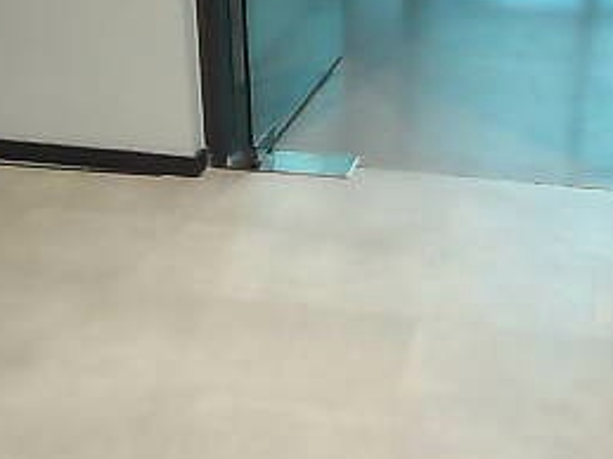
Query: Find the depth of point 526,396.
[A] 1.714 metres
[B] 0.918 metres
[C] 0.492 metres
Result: A
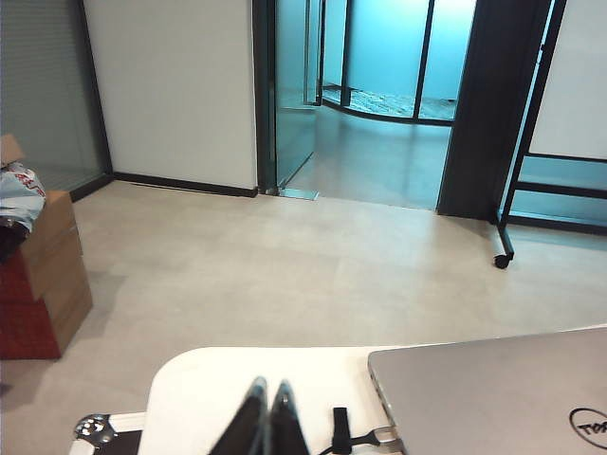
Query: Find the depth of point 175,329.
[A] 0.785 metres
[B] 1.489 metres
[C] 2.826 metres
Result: B
